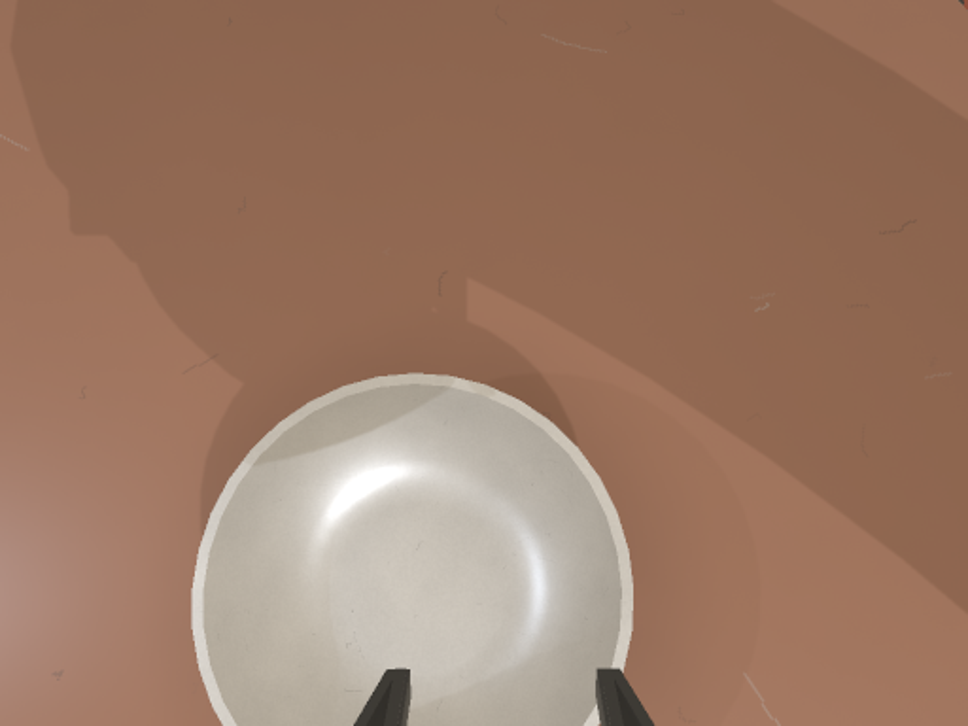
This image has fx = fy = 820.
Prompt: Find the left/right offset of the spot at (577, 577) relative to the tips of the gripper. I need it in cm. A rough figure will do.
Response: 2 right

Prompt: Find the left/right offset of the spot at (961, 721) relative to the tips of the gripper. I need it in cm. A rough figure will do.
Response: 13 right

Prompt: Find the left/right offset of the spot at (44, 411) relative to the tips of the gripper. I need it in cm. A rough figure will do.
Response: 15 left

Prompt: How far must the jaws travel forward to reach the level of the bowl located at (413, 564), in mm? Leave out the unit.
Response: 94

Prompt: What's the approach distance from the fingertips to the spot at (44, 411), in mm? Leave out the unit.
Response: 127

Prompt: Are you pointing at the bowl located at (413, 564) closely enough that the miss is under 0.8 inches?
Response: nope

